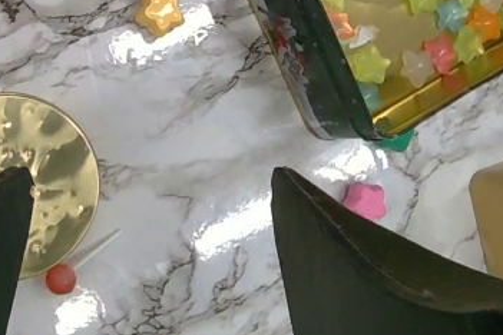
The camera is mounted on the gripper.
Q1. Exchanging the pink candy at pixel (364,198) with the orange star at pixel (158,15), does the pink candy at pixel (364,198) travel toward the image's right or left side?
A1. left

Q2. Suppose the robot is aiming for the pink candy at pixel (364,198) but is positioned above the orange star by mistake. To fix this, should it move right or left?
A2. right

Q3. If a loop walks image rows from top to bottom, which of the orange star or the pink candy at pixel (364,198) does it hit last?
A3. the pink candy

